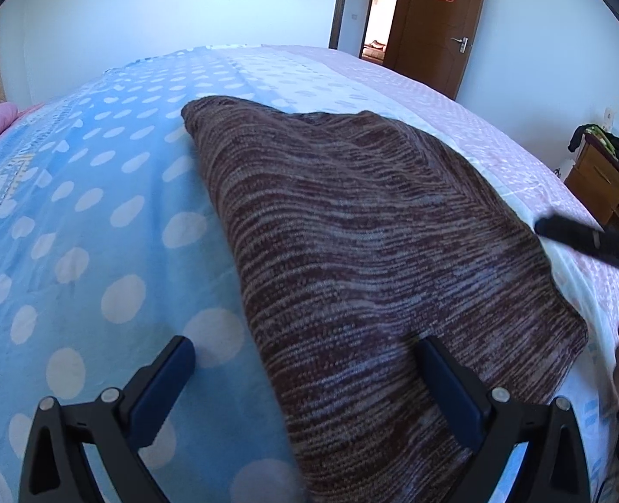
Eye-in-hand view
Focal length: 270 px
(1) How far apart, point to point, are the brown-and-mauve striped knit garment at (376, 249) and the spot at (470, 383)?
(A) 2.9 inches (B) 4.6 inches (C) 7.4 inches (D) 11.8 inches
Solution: A
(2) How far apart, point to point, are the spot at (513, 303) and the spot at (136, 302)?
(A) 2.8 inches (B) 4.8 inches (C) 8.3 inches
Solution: C
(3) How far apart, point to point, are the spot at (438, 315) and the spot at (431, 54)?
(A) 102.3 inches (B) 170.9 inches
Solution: A
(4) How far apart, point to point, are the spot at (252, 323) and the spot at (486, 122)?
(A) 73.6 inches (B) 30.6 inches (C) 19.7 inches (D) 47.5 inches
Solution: B
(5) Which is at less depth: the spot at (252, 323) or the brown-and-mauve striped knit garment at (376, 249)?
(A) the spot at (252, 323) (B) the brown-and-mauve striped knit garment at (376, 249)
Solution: A
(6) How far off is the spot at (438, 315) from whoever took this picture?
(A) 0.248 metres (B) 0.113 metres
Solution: B
